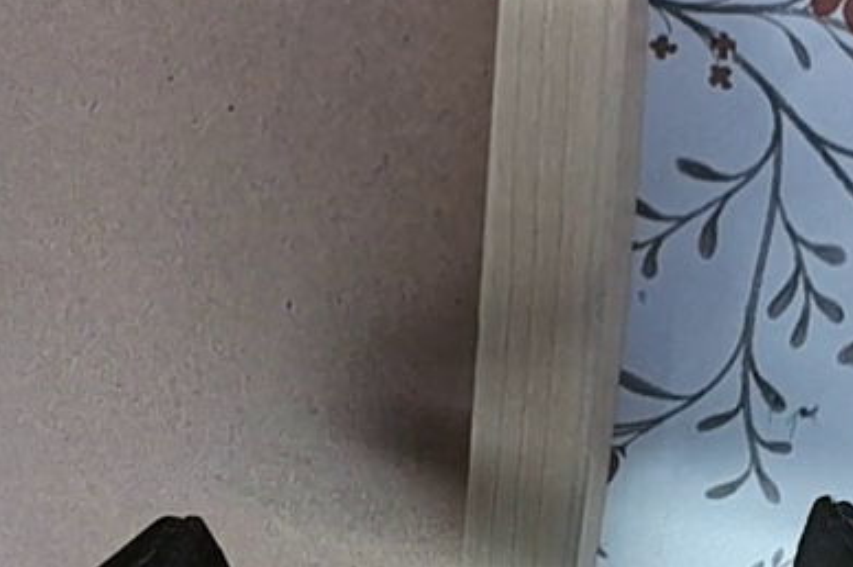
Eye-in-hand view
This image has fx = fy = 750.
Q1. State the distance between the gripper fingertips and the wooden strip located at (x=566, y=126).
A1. about 62 millimeters

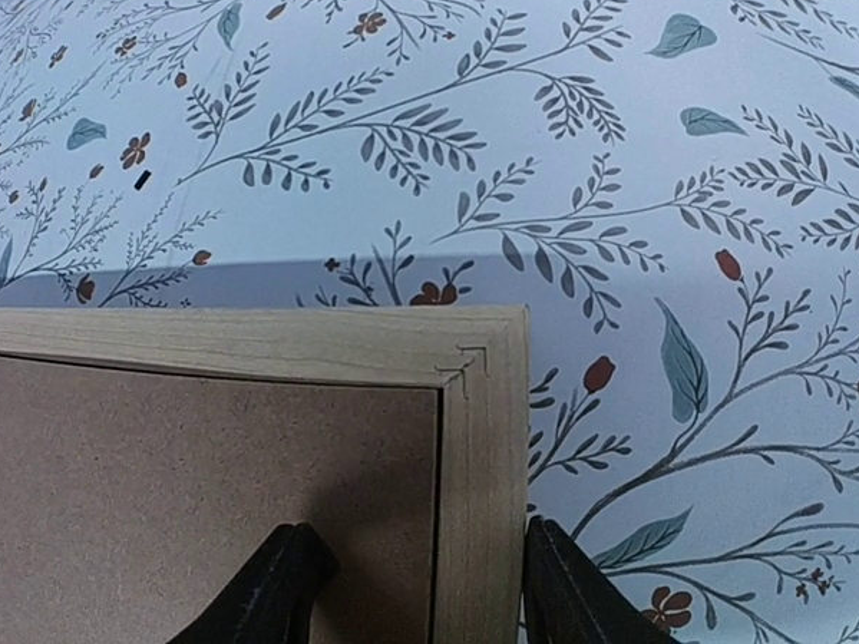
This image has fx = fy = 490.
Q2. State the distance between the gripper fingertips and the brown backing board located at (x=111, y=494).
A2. about 87 millimeters

